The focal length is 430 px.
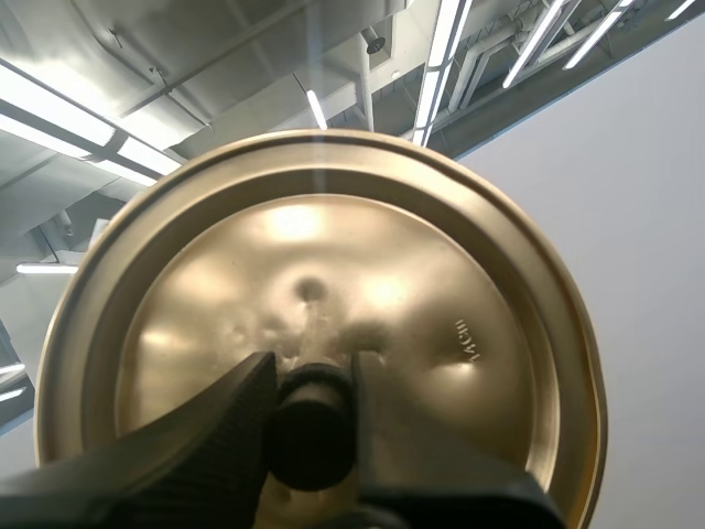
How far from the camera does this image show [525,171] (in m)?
0.475

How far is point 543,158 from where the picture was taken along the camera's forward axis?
473 mm

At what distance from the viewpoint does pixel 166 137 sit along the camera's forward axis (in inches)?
104.09

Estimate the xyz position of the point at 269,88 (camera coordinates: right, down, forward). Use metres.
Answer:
(-0.590, -1.133, 2.765)

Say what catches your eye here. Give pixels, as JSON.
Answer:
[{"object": "gold lid", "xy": [441, 276]}]

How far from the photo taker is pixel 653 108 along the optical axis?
46.0cm

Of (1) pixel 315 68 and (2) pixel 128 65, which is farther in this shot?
(1) pixel 315 68

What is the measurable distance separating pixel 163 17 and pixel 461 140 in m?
2.699

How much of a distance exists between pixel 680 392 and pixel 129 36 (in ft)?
7.877

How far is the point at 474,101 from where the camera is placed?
12.935ft

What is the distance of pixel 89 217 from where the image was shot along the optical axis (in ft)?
10.481

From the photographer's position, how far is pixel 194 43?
2.127 m

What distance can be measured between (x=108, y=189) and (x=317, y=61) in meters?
1.771

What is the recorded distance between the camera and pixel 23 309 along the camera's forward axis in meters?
3.149

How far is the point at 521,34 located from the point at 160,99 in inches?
103.95

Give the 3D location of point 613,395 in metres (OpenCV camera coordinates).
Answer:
(0.253, 0.132, 0.425)

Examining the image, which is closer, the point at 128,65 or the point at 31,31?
the point at 31,31

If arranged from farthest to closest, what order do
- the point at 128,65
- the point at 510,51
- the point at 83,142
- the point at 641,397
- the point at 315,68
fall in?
the point at 510,51
the point at 315,68
the point at 128,65
the point at 83,142
the point at 641,397
